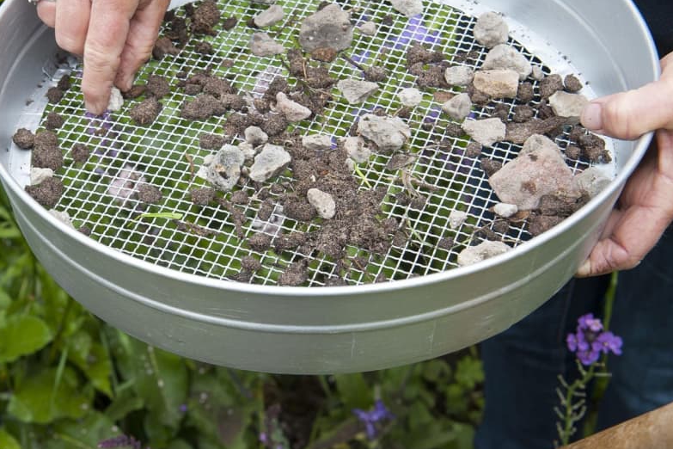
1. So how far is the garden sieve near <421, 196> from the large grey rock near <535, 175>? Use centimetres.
6.3 centimetres
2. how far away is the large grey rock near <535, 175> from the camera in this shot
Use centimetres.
79.4 centimetres
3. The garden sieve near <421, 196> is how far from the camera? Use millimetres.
794 millimetres
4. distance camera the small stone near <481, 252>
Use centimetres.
75.7 centimetres
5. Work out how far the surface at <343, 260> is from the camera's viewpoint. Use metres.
0.765 metres
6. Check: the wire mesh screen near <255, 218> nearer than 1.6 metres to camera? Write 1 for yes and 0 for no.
1
